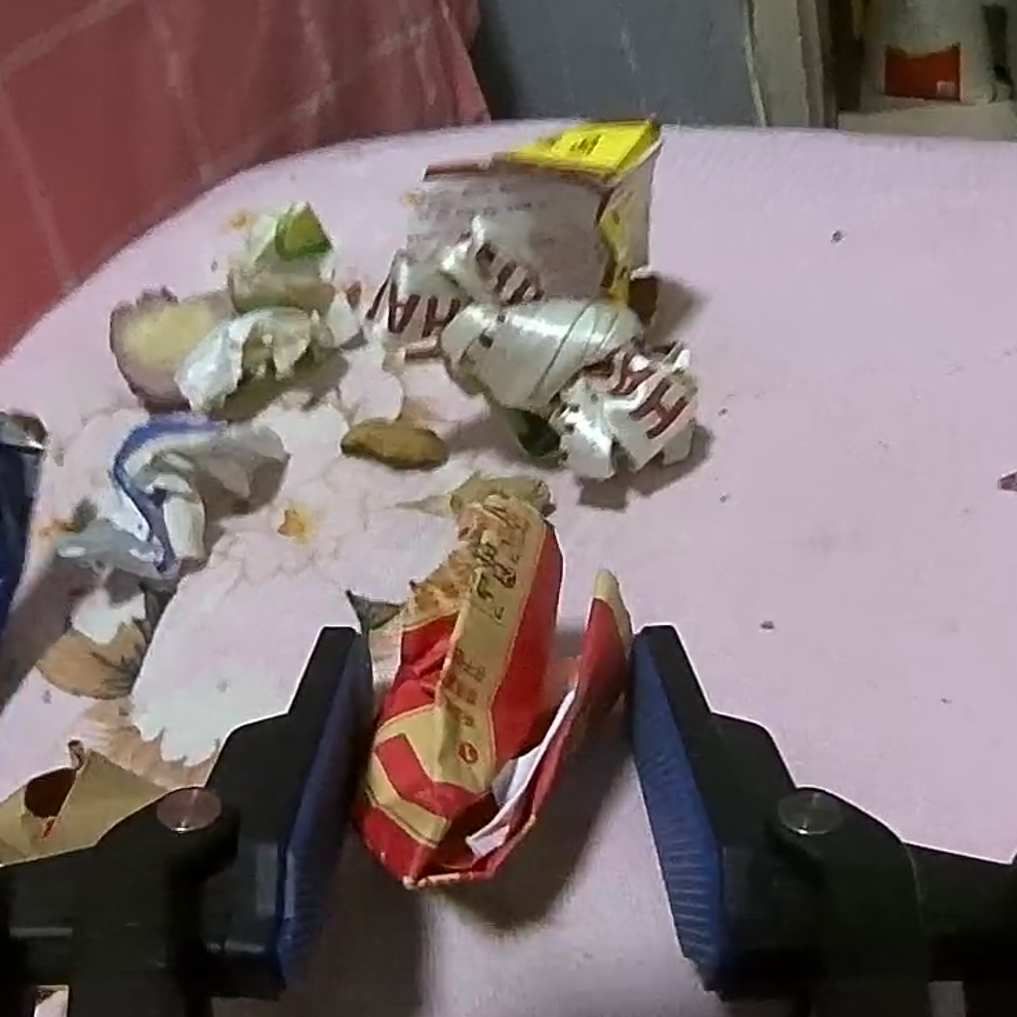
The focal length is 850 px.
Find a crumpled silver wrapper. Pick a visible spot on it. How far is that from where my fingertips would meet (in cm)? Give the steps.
Where the fingertips would meet: at (490, 666), depth ≈ 12.9 cm
Crumpled silver wrapper: at (565, 355), depth ≈ 16.4 cm
Forward = object depth - fingertip depth = 16.4 - 12.9 = 3.5 cm
Right of the fingertips ≈ 1.5 cm
Down from the fingertips ≈ -5.1 cm
Total distance = √(forward² + right² + down²) = √(3.5² + 1.5² + (-5.1)²) = 6.4 cm
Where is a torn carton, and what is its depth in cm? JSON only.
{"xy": [565, 189], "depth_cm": 18.3}
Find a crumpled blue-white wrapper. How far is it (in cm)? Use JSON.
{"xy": [164, 493], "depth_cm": 16.9}
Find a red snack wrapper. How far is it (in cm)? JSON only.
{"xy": [482, 700], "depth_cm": 9.5}
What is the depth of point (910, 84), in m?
1.313
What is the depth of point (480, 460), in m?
0.188
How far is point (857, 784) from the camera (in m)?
0.105
